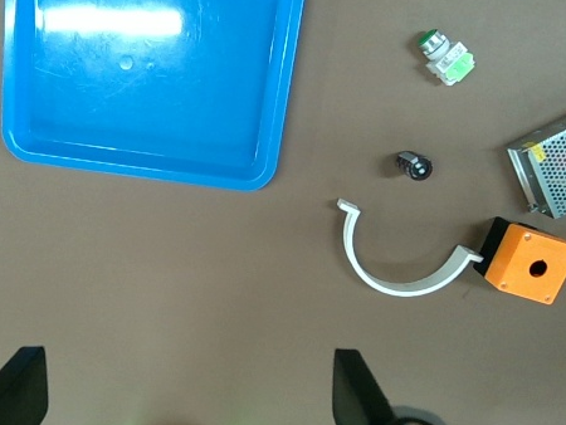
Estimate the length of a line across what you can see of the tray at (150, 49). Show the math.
Actual span ≈ 33.3 cm
Edge pixels: (4, 40), (290, 78)
Span in the image = √((290 - 4)² + (78 - 40)²) = 289 px
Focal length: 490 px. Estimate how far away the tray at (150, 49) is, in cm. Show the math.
Depth = focal length × actual span / span in the image = 490 × 33.3 / 289 = 56.5 cm
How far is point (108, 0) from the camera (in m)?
0.570
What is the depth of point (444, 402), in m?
0.696
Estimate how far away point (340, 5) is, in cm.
56.8
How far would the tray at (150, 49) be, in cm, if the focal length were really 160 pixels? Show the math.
Depth = focal length × actual span / span in the image = 160 × 33.3 / 289 = 18.4 cm
